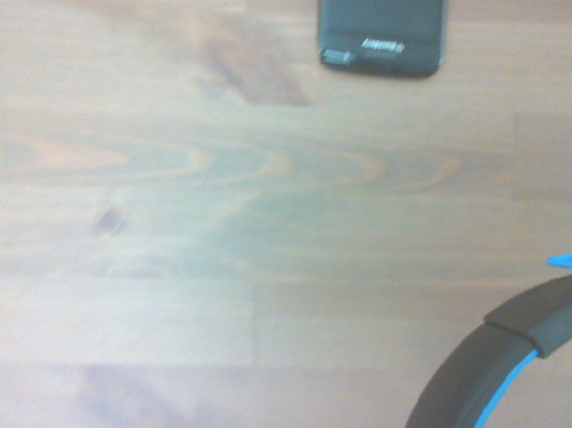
How far into the scene is the surface at (108, 365), counting from the camera, in cm? 28.8 cm
I want to know how far the surface at (28, 32) is from the surface at (111, 293). Report lengths in cm. 12.8 cm
Let me know the depth of the surface at (111, 293). Report lengths in cm. 28.6 cm
